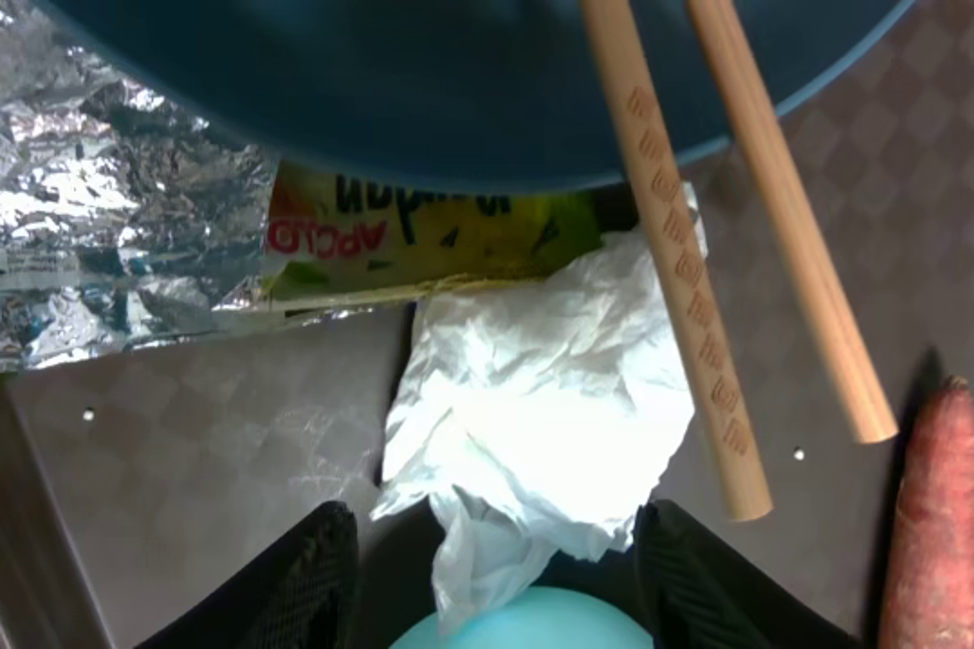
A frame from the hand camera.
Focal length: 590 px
which one closer to gripper, the silvery foil scrap or the white tissue?
=> the white tissue
